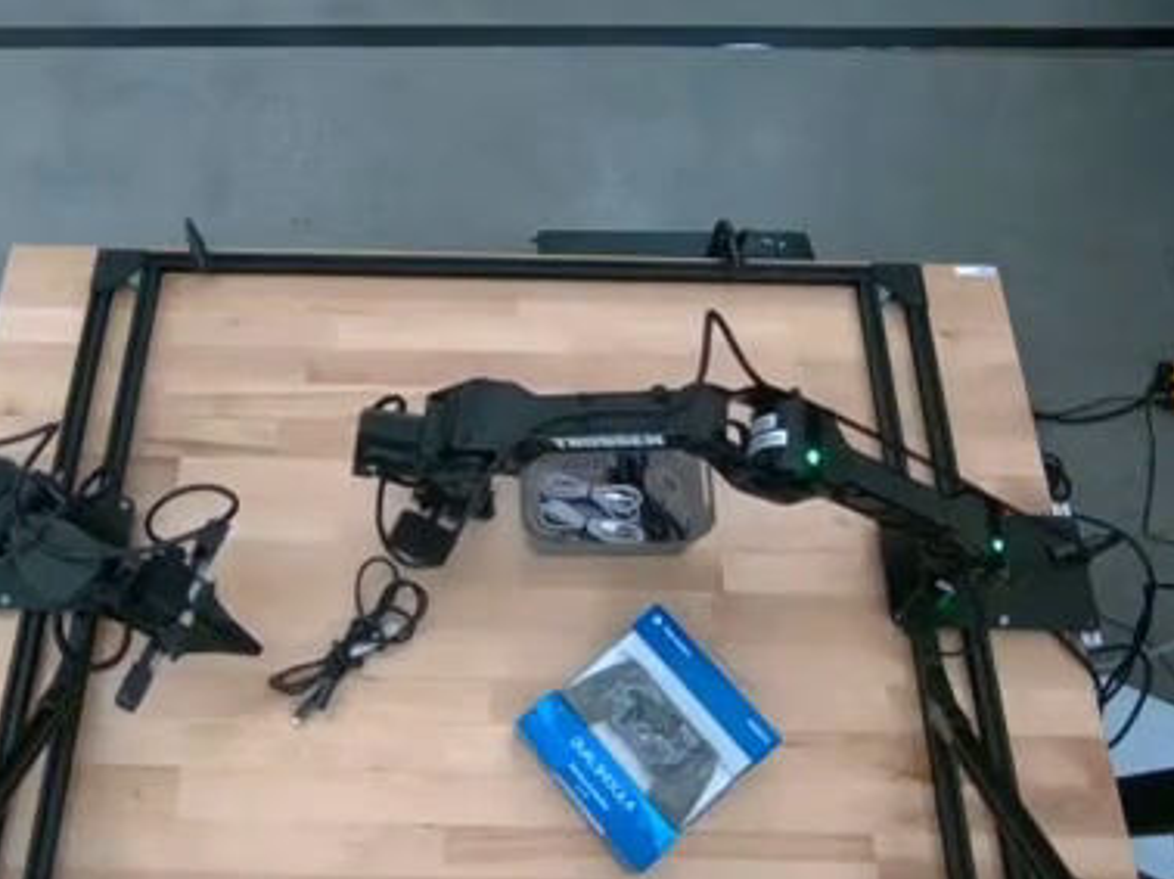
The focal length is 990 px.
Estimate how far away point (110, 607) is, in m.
0.863
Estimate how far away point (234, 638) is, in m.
0.920
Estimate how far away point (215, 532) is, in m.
0.912
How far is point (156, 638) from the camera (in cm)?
88.2
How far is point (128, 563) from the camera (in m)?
0.874
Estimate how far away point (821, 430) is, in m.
0.820
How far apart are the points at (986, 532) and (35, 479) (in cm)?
86.1
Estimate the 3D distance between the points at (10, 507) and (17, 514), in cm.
0.7
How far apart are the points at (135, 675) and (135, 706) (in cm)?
2.6
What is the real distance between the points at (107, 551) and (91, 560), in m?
0.086
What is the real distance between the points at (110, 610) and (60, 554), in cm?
10.0
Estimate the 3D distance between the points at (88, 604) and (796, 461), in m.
0.614
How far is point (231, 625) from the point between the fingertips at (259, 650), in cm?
3.6
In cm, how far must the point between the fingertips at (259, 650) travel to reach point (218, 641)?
4.1
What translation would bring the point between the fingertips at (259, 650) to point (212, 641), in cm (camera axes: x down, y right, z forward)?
-1.4, -3.6, -2.6
